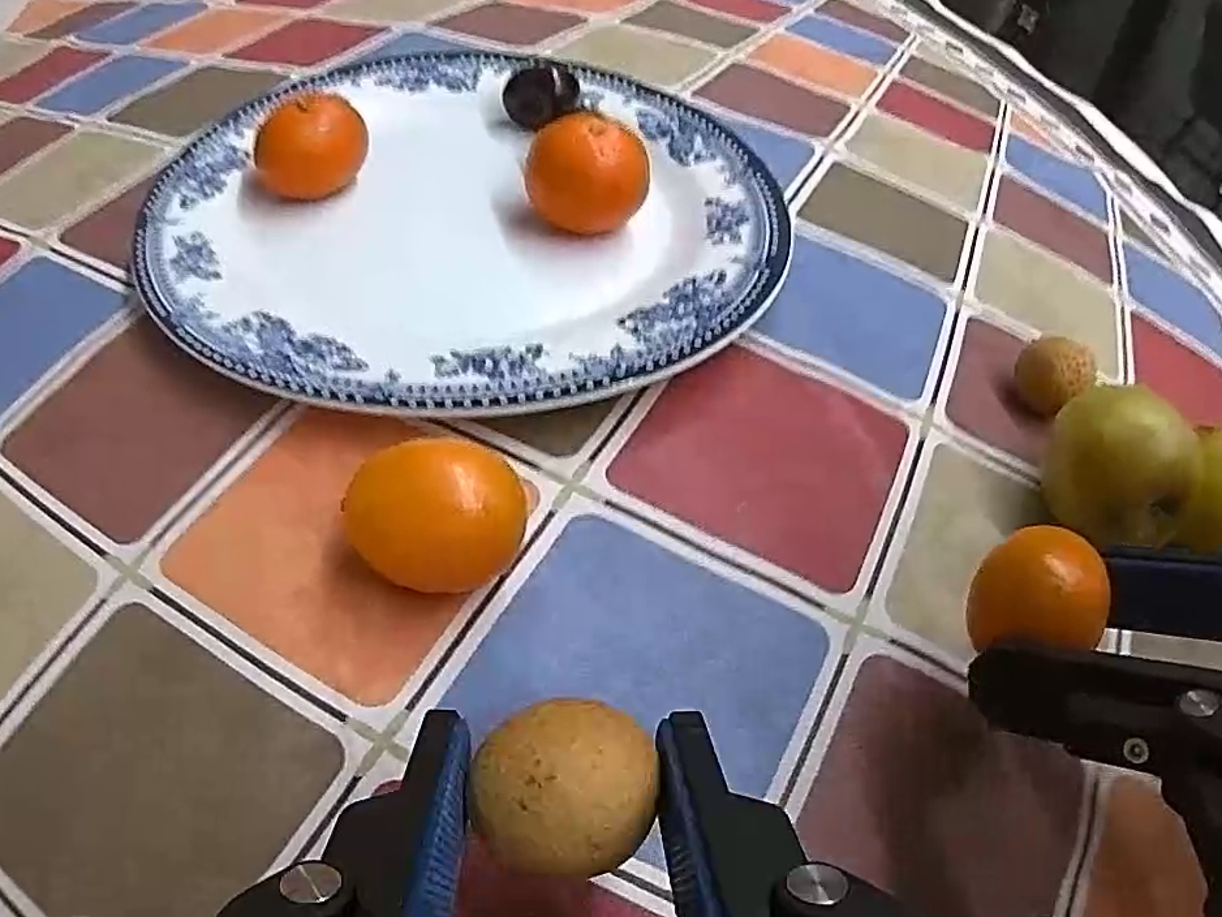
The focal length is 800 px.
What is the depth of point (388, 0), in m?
0.39
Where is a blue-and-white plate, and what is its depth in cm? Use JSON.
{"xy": [414, 291], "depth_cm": 22.7}
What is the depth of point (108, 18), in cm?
39.0
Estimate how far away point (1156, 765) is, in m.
0.10
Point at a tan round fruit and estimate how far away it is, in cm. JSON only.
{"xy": [567, 778], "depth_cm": 10.6}
